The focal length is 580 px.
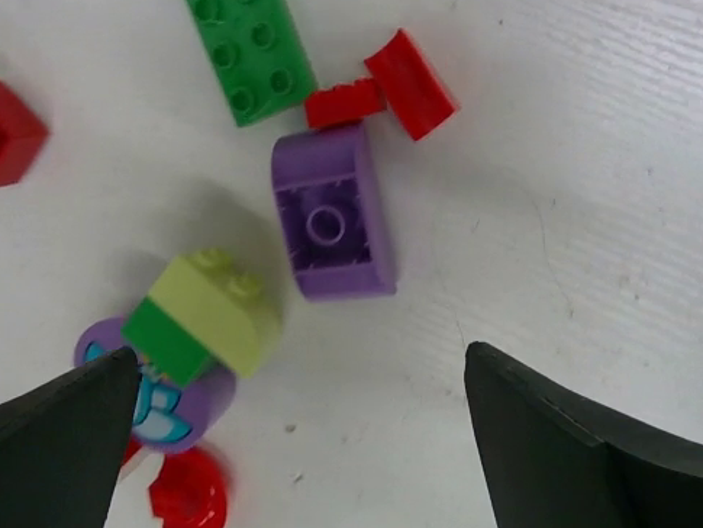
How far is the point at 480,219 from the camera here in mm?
200

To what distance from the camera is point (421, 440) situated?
23.3 cm

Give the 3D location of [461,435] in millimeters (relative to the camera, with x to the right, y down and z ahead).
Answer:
(44, 68, 227)

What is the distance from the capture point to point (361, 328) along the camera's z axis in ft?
0.74

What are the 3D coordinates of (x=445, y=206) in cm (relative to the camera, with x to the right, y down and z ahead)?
(3.3, -2.0, 20.3)

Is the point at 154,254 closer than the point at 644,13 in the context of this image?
No

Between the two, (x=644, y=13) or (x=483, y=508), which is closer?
(x=644, y=13)

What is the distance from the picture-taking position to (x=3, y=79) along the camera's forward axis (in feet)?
0.78

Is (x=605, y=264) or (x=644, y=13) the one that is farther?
(x=605, y=264)

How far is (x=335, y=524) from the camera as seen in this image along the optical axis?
0.26m

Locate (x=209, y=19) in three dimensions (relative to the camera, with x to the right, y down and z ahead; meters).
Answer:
(-0.048, -0.083, 0.194)

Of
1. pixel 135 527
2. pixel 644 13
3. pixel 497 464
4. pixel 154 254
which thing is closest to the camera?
pixel 497 464

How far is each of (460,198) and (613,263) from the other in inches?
2.14

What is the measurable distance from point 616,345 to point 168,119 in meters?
0.18

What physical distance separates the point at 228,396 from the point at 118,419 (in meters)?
0.11

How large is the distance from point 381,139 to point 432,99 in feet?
0.09

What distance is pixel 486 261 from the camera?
0.20 meters

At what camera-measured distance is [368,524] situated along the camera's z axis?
0.25 meters

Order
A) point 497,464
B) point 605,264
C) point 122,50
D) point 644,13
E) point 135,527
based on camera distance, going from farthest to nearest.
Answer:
point 135,527, point 122,50, point 605,264, point 644,13, point 497,464

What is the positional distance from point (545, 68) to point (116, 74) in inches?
6.26

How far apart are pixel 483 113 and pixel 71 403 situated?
0.15 m

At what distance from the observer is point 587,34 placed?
6.91 inches

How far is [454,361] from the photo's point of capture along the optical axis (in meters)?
0.22
